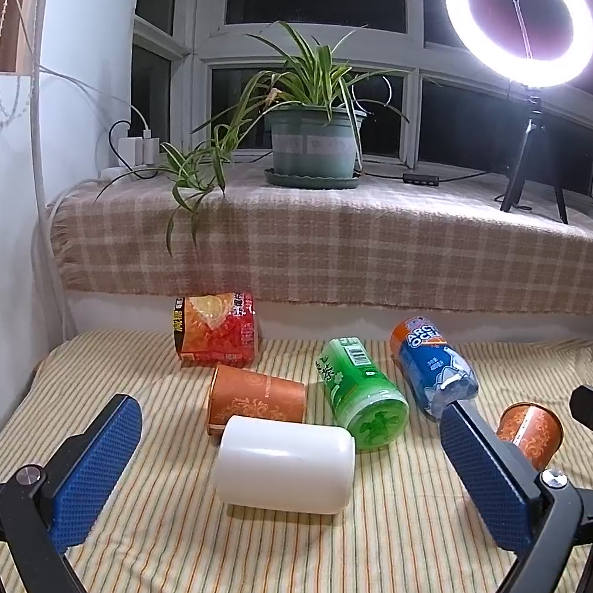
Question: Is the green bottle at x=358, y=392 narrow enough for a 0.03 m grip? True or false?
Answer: False

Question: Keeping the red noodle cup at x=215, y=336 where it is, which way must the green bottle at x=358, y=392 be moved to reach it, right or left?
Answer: left

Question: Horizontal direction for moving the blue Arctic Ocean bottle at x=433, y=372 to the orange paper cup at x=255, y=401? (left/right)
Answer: left

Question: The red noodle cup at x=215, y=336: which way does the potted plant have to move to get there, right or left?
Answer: left

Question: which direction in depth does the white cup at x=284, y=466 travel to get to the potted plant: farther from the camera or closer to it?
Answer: farther

